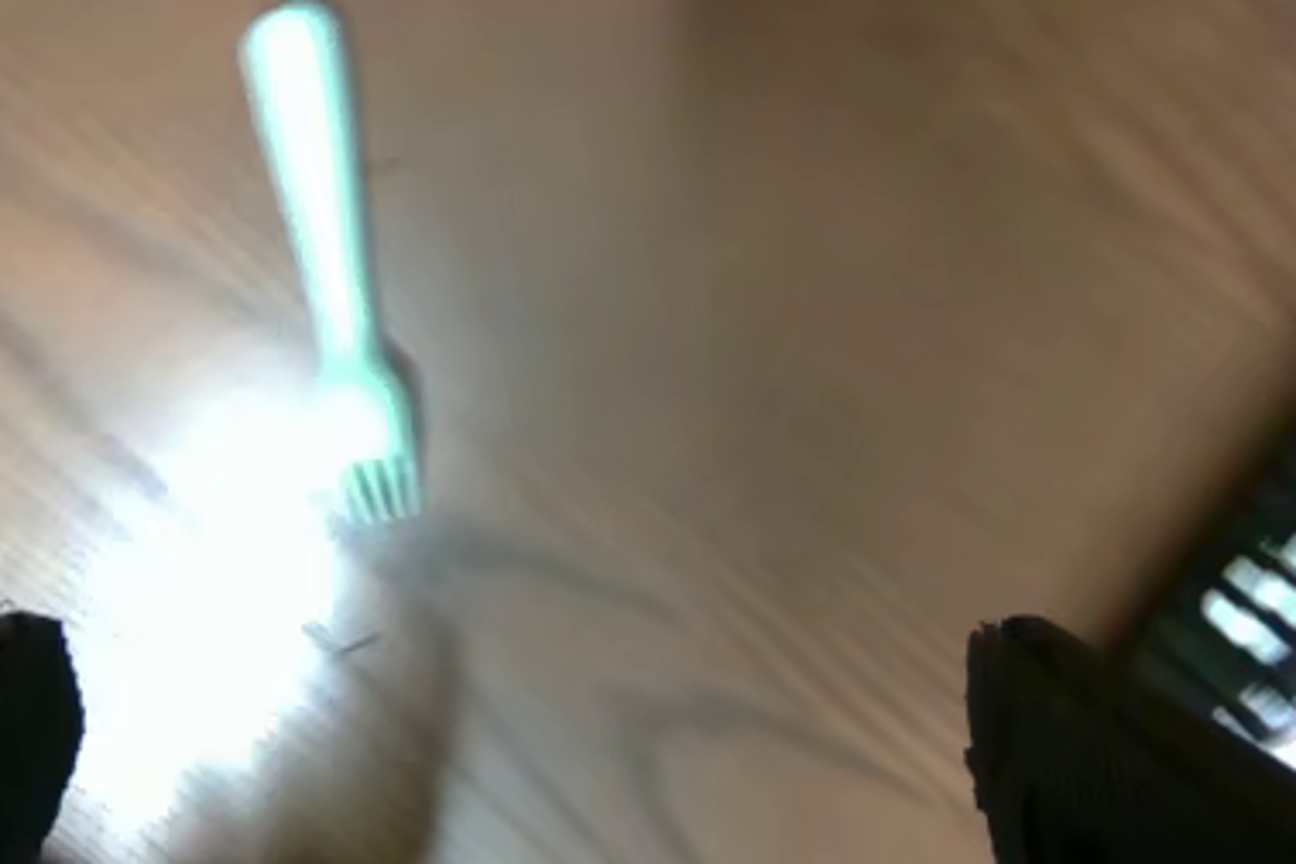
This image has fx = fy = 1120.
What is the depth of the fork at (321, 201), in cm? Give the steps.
True size ~ 15.8 cm
Edges: (284, 6), (381, 518)
Size in the image = sqrt((381 - 284)**2 + (518 - 6)**2) = 521 px
Distance from the camera = focal length * true size / size in the image = 1120 * 15.8 / 521 = 34.0 cm
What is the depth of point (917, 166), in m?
0.33
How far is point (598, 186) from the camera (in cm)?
33.7
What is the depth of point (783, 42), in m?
0.33
